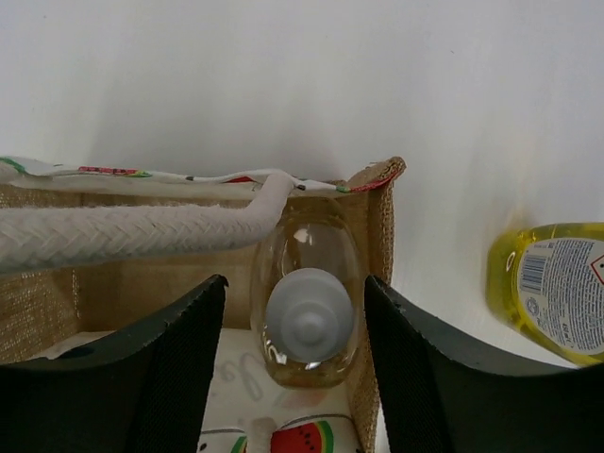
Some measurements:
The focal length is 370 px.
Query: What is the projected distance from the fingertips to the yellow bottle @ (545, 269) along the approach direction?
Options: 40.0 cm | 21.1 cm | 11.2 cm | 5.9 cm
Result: 5.9 cm
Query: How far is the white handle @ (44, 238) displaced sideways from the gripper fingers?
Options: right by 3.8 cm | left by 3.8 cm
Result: left by 3.8 cm
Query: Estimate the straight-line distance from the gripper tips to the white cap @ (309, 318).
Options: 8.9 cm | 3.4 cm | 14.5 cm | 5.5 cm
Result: 3.4 cm
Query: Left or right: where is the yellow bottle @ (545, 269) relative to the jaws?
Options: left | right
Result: right
